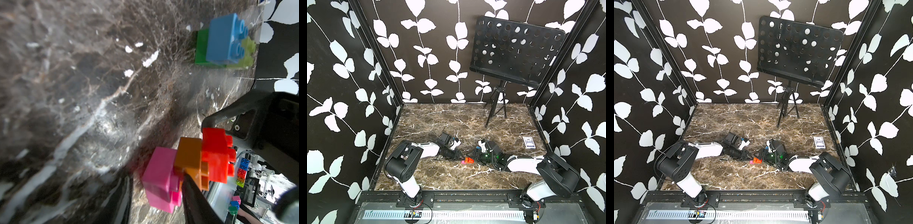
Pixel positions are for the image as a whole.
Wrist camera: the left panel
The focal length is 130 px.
Q: left or right for the orange brick near (189, 153)
Use a full sentence.
A: In this image, the orange brick near (189, 153) sits on the gripper's right.
Q: fingers to the blue brick near (221, 38) how far
Give it in cm. Use a full sentence.
A: The gap from the gripper tips to the blue brick near (221, 38) is around 11.8 cm.
Q: Approach-axis distance from fingertips to the red brick near (214, 155), please. Give it in cm. Use a full sentence.
A: Moving straight along its axis, the tool tip reaches the level of the red brick near (214, 155) after 0.8 cm.
Q: Suppose you drive the end effector forward by 10 cm. Would you still come up short of the green brick near (201, 48)? Yes or no?
A: no
Q: Which way and how far, on each of its three axes, should the hand travel to reach the pink brick near (160, 175) (cm)? Use a full sentence.
A: Measured from the fingertips in the gripper frame, the pink brick near (160, 175) lies 0.4 cm right, 0.6 cm up and 0.1 cm back.
Q: How much lateral travel brings the tool tip in line with the red brick near (214, 155) (cm)? Use a full sentence.
A: Relative to the jaws, the side-to-side position of the red brick near (214, 155) is 4.5 cm right.
Q: Vertically, in the gripper's view, how far is the green brick near (201, 48) from the jaws' center line (cm)? Use a full sentence.
A: Relative to where the jaws point in the wrist view, the green brick near (201, 48) is 8.1 cm up.
